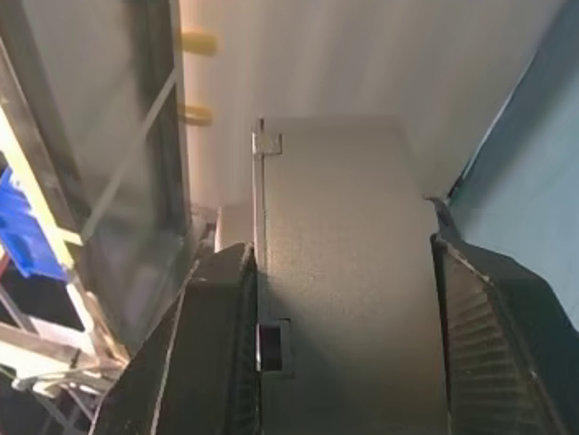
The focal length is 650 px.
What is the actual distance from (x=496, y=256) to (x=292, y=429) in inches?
1.38

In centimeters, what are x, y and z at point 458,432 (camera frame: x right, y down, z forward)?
(2.1, 2.7, 8.4)

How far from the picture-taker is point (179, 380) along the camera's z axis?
69 millimetres

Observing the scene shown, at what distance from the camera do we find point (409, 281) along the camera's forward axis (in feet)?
0.298

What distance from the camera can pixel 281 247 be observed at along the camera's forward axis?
0.307ft

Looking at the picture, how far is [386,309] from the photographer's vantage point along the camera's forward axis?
8.9cm

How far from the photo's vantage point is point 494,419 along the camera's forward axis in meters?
0.074

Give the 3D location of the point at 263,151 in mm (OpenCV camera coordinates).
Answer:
(-4, -10, 104)

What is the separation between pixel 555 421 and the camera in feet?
0.209

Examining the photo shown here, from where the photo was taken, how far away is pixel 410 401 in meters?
0.087

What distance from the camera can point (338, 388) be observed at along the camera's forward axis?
0.088 meters

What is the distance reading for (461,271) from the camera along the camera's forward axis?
8.4 centimetres

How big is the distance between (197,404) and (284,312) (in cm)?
2.5

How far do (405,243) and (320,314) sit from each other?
0.053 ft

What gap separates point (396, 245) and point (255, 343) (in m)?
0.025

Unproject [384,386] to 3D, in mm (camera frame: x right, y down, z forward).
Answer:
(13, 22, 88)
